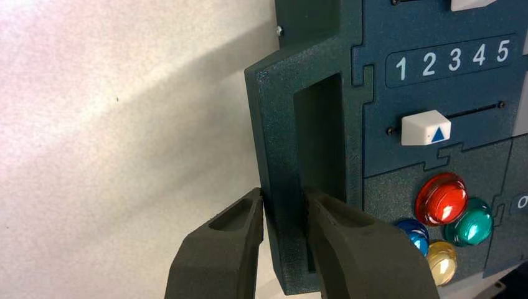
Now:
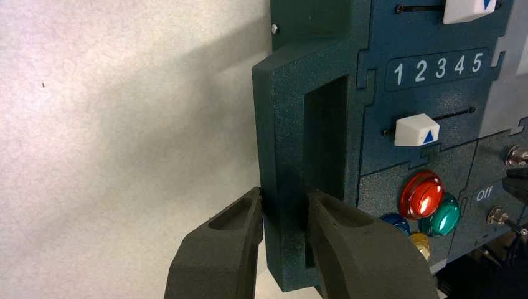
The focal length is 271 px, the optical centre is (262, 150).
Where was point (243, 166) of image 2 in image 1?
hidden
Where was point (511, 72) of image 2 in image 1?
out of view
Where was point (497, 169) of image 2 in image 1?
out of view
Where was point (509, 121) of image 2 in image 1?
out of view
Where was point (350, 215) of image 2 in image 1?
on the gripper
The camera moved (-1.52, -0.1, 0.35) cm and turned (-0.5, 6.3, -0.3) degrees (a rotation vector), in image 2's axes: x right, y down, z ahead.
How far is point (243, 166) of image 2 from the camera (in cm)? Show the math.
Match in image 1: hidden, so can't triangulate
Depth ≈ 21.5 cm
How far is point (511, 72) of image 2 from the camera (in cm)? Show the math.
Match in image 1: out of view, so can't triangulate
Depth ≈ 15.2 cm
